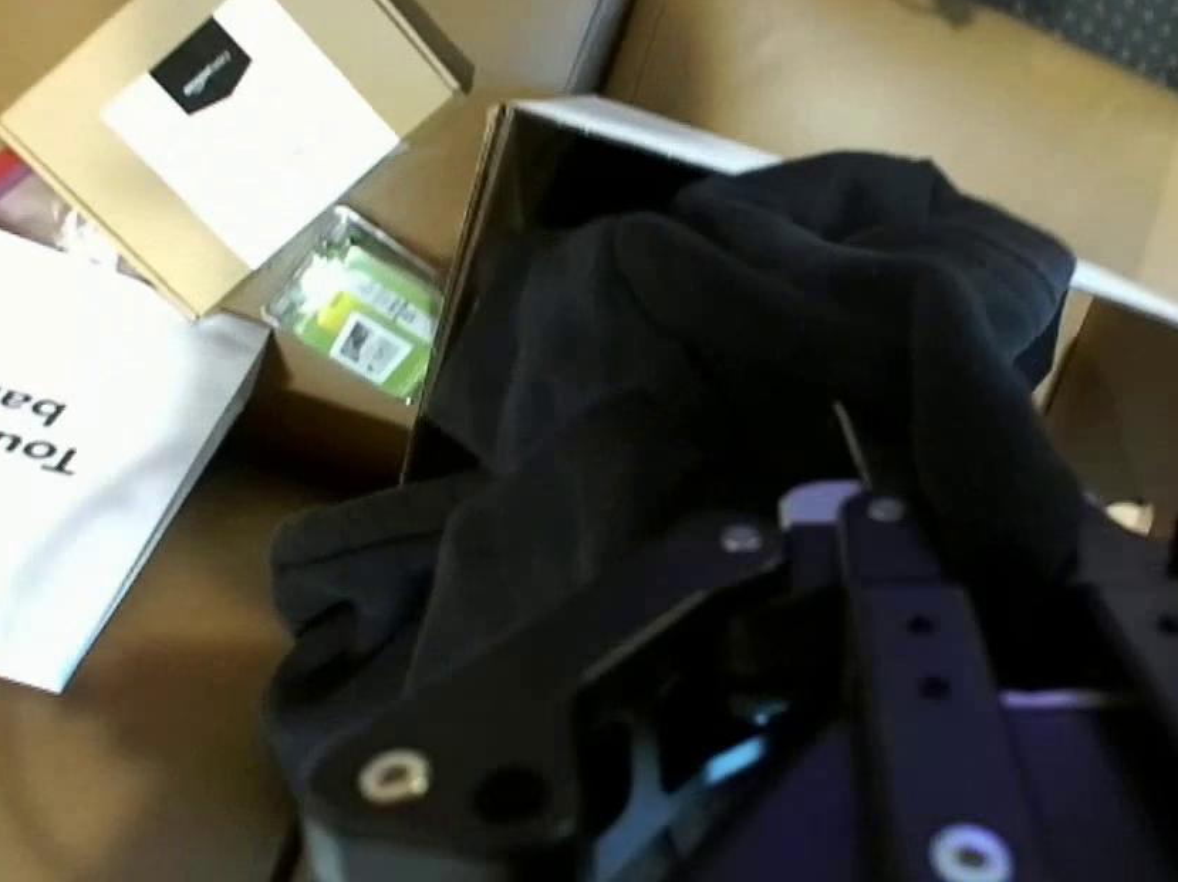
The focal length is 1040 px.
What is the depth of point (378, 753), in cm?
8.8
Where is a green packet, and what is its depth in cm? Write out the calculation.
Location: (355, 304)
Edge pixels: (335, 361), (406, 252)
Apparent size = sqrt((406 - 335)^2 + (361 - 252)^2) = 130 px
Real size ≈ 8.9 cm
Depth = focal length * real size / apparent size = 1040 * 8.9 / 130 = 71.2 cm
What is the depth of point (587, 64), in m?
0.718
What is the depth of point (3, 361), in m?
0.593
